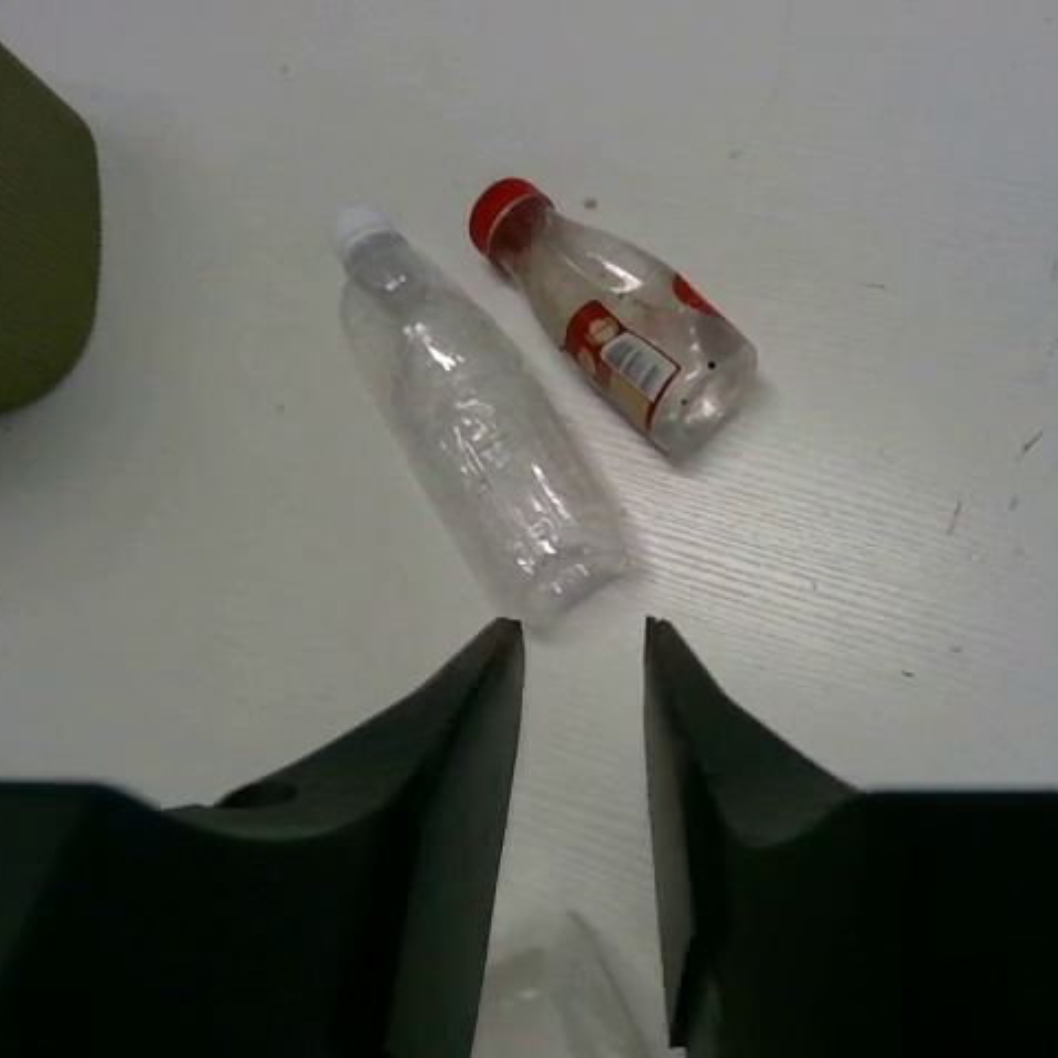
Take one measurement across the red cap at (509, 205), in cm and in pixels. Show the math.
Physical size: about 3.6 cm
Endpoints: (472, 239), (531, 186)
Size in pixels = sqrt((531 - 472)^2 + (239 - 186)^2) = 79 px
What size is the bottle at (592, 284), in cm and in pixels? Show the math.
Physical size: about 15.3 cm
Endpoints: (493, 185), (725, 417)
Size in pixels = sqrt((725 - 493)^2 + (417 - 185)^2) = 328 px
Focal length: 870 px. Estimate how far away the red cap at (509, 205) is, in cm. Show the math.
Distance from the camera = focal length * physical size / size in pixels = 870 * 3.6 / 79 = 39.6 cm
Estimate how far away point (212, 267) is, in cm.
46.4
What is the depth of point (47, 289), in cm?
44.3
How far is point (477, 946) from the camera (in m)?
0.107
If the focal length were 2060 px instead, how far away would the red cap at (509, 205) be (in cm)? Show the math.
Distance from the camera = focal length * physical size / size in pixels = 2060 * 3.6 / 79 = 93.9 cm
